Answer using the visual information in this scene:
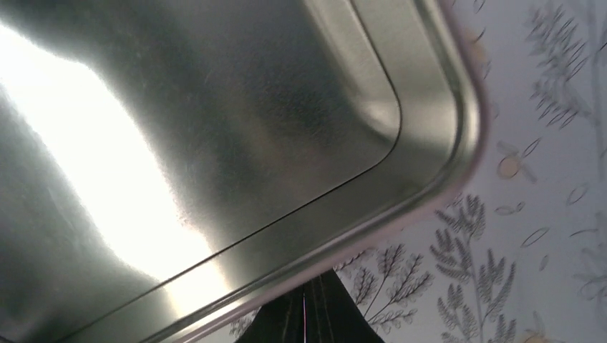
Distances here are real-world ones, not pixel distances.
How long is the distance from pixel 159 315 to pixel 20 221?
0.063 metres

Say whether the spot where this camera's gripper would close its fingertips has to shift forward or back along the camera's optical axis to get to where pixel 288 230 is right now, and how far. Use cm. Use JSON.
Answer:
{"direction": "forward", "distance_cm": 2.6}

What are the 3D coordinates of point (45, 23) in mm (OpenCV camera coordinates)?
(-88, -52, 104)

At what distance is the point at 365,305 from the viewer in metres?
0.133

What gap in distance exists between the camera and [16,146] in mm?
111

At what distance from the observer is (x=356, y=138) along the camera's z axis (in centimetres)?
11.8

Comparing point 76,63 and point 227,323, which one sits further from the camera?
point 227,323

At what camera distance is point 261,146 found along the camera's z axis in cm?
11.7

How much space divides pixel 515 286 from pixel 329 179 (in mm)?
98

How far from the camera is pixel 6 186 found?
11.3 cm

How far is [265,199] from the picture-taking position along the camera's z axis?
0.121 m

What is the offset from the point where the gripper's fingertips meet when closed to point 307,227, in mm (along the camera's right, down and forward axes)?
(-1, -13, 26)

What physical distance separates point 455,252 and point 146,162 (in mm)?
130

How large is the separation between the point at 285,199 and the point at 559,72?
0.386 ft

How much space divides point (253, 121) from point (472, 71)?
8.4cm

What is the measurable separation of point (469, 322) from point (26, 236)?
0.186m

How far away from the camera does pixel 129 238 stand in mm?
119

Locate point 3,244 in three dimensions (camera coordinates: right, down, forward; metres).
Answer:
(-0.115, 0.027, 0.116)

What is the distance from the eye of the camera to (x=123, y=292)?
4.77 inches

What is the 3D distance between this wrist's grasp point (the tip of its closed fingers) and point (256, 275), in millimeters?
32

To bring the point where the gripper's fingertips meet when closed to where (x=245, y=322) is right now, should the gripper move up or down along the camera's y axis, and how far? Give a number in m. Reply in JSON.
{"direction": "down", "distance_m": 0.029}

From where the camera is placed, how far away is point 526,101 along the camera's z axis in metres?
0.120

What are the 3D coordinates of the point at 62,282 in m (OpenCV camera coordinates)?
(-0.095, 0.042, 0.119)
